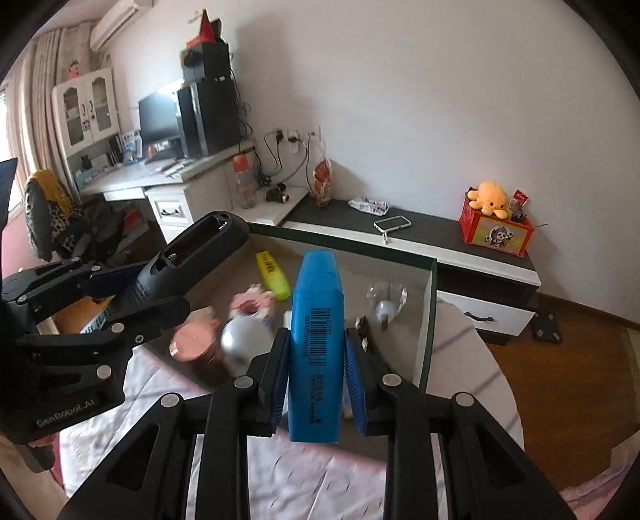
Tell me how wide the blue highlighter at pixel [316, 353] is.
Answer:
around 2.4 cm
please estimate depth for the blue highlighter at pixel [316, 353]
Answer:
around 10.1 cm
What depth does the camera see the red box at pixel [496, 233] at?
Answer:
around 82.3 cm
